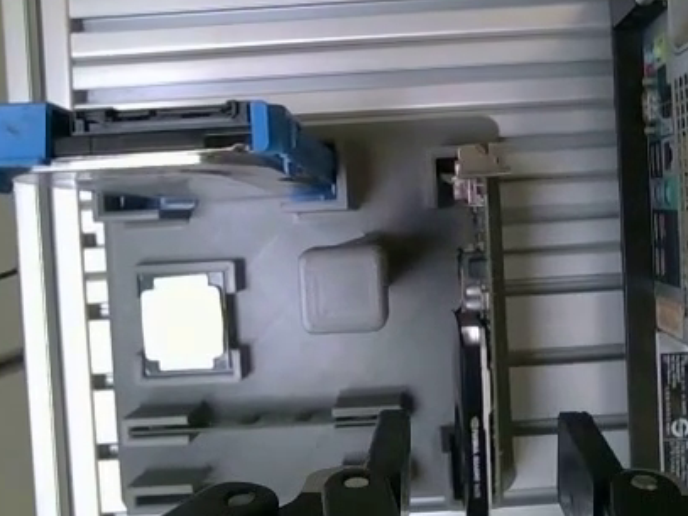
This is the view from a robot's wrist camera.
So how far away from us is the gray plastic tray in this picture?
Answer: 0.351 m
